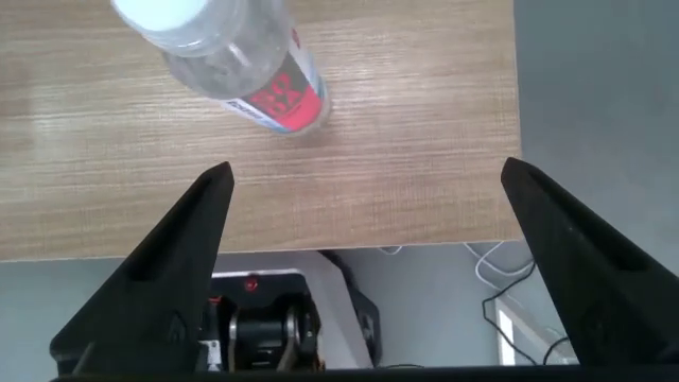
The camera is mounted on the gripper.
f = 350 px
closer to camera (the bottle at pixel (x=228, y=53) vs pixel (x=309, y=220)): The bottle at pixel (x=228, y=53).
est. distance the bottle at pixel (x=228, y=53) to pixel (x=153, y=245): 7.8 cm.
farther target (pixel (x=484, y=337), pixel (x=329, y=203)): Pixel (x=484, y=337).
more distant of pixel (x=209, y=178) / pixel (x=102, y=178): Pixel (x=102, y=178).
